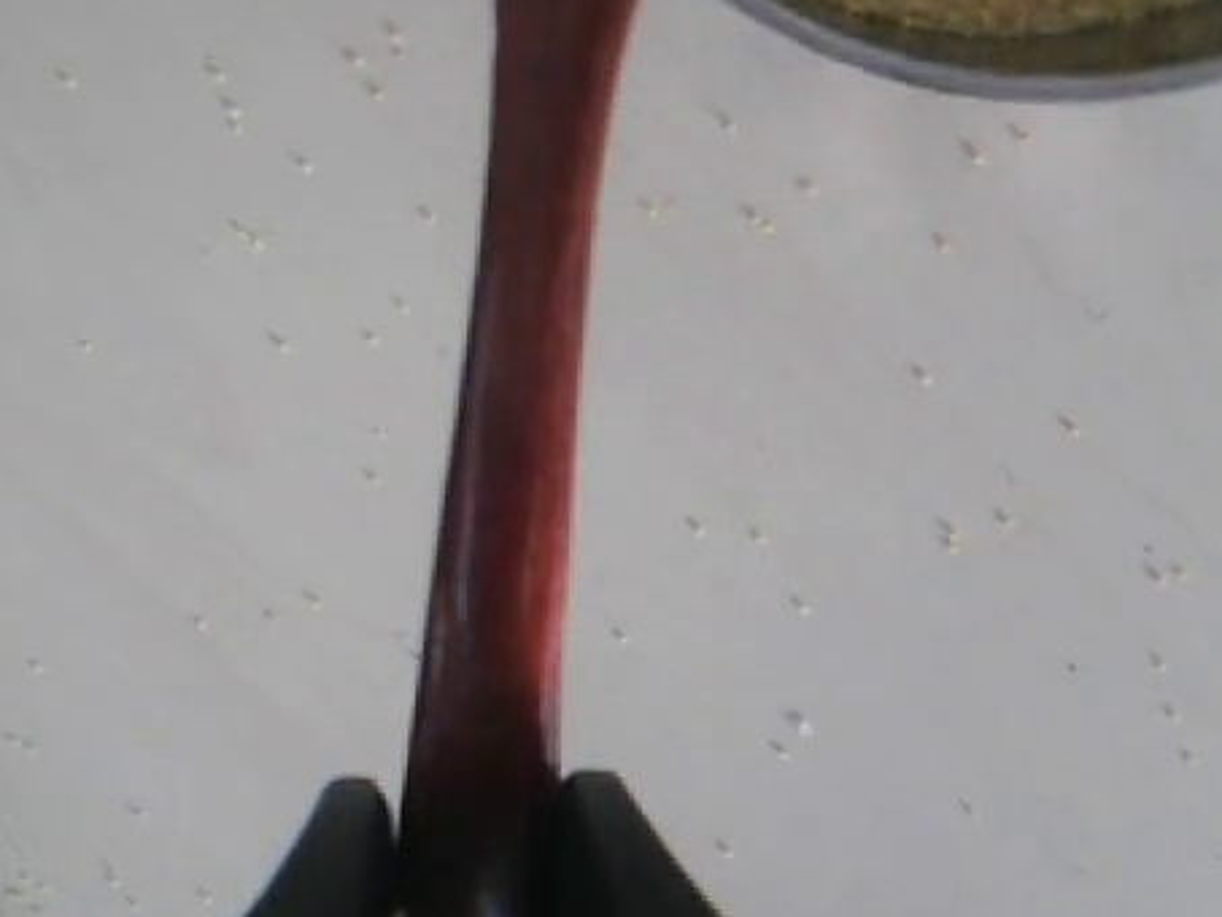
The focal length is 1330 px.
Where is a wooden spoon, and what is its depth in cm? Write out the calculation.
Location: (484, 745)
Opposite edges: (443, 514), (569, 527)
Size in the image = √((569 − 443)² + (527 − 514)²) = 127 px
Physical size ≈ 1.1 cm
Depth = focal length × physical size ÷ size in the image = 1330 × 1.1 ÷ 127 = 11.5 cm
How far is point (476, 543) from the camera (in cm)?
11.0
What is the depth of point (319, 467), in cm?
25.2
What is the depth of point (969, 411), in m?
0.23
